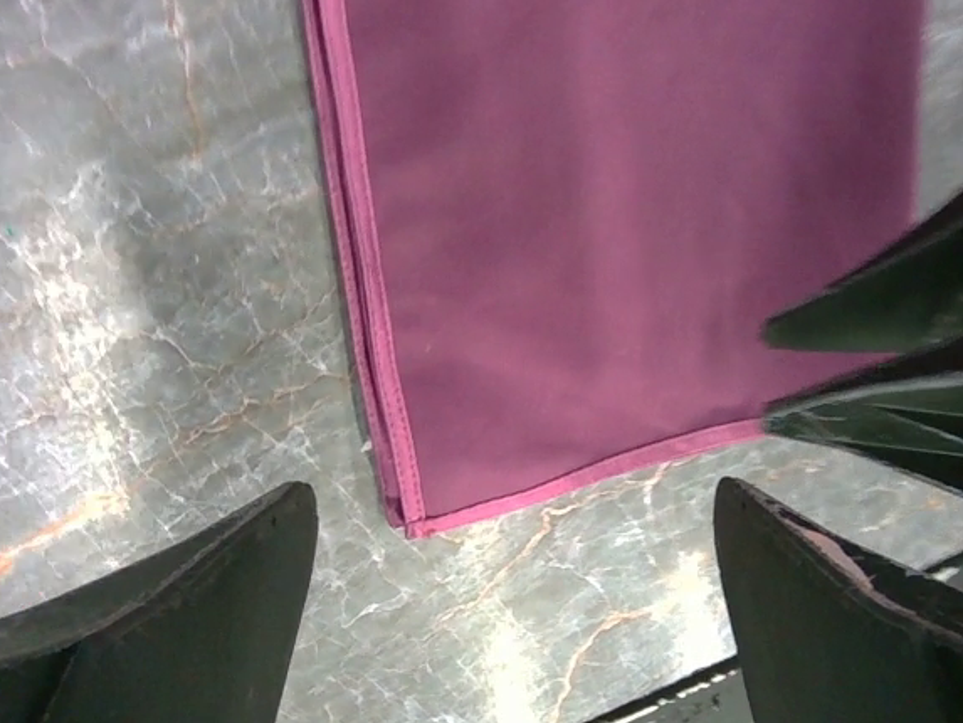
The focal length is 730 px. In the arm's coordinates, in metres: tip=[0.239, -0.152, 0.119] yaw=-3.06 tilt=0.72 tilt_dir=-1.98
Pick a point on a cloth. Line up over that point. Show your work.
Cloth: at (620, 167)
Where the gripper would land: (387, 382)
Error right in the image ≈ 0.089 m
Error up in the image ≈ 0.072 m
Image right, in the arm's axes = (cos(yaw), sin(yaw)) = (cos(-3.06), sin(-3.06)) = (-0.997, -0.082)
Image up, in the arm's axes = (-sin(yaw), cos(yaw)) = (0.082, -0.997)
Move = error right × image right + error up × image up = 0.089 × (-0.997, -0.082) + 0.072 × (0.082, -0.997) = (-0.083, -0.079) m
Goal = tip + move = (0.239, -0.152) + (-0.083, -0.079) = (0.156, -0.231) m
Length of the move = √((-0.083)² + (-0.079)²) = 0.115 m
Already lined up (within 0.02 m)? 0.115 ≥ 0.02, so no
